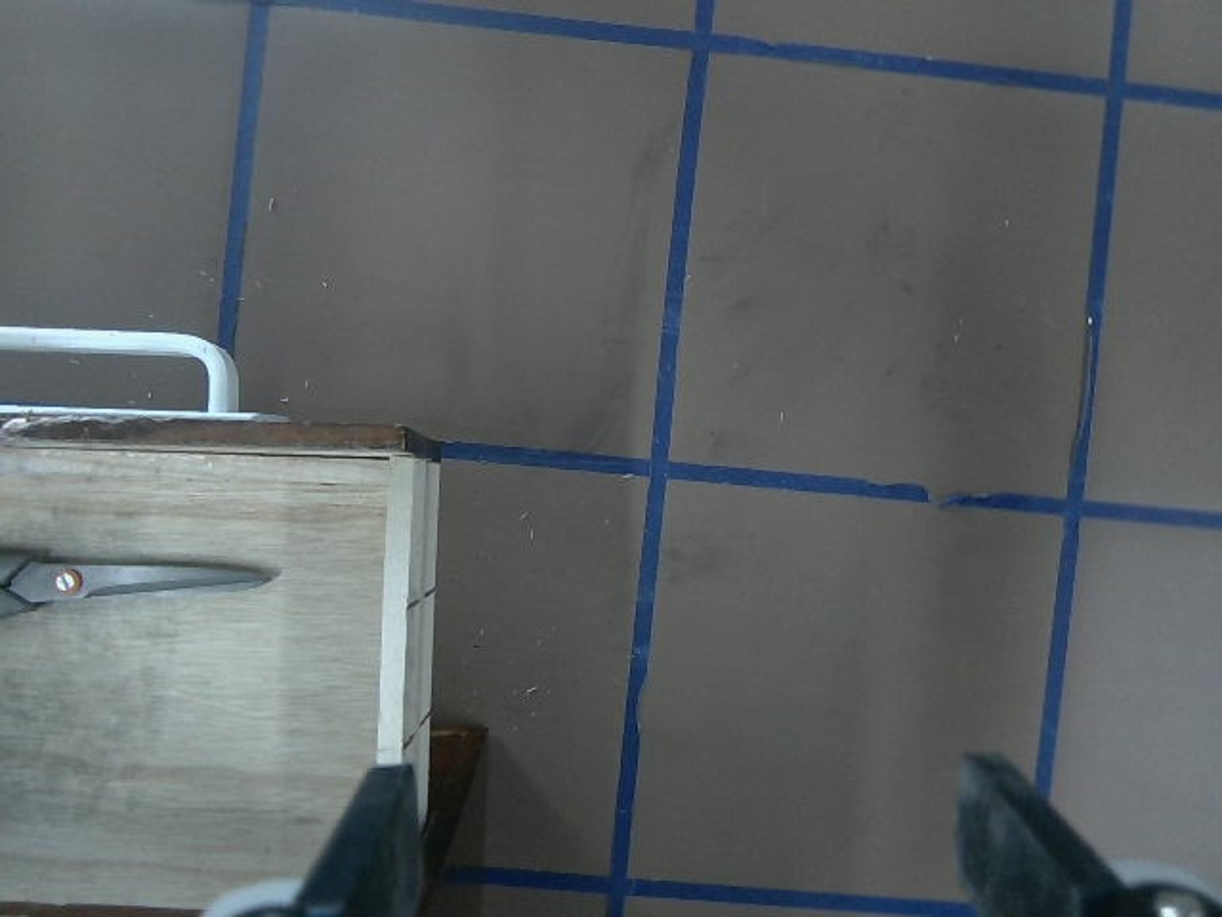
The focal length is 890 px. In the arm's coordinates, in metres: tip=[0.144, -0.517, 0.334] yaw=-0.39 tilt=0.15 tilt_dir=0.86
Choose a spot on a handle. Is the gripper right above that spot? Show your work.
Handle: at (14, 339)
Going straight down, the gripper lands at: (615, 588)
Offset right in the image ≈ -0.233 m
Offset up in the image ≈ 0.117 m
Image right, in the arm's axes = (cos(yaw), sin(yaw)) = (cos(-0.39), sin(-0.39)) = (0.925, -0.380)
Image up, in the arm's axes = (-sin(yaw), cos(yaw)) = (0.380, 0.925)
Move = offset right · image right + offset up · image up = -0.233 · (0.925, -0.380) + 0.117 · (0.380, 0.925) = (-0.171, 0.197) m
New position = tip + move = (0.144, -0.517) + (-0.171, 0.197) = (-0.027, -0.320) m
Distance to move = √((-0.171)² + 0.197²) = 0.261 m
Lined up (within 0.02 m)? 0.261 ≥ 0.02, so no
